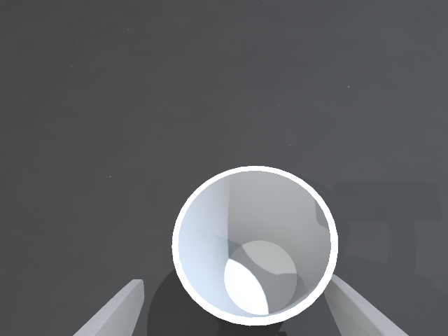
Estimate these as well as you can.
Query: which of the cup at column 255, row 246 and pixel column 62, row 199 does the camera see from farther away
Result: Pixel column 62, row 199 is more distant.
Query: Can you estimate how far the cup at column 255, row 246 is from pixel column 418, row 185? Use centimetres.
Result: About 13.1 centimetres.
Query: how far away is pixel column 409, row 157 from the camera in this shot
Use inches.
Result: Pixel column 409, row 157 sits about 9.8 inches away.
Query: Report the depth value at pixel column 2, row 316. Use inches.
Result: 9.0 inches from the camera.
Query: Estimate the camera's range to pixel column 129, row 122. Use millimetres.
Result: I'd say 317 millimetres.
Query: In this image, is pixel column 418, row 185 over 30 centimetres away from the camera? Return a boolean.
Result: False
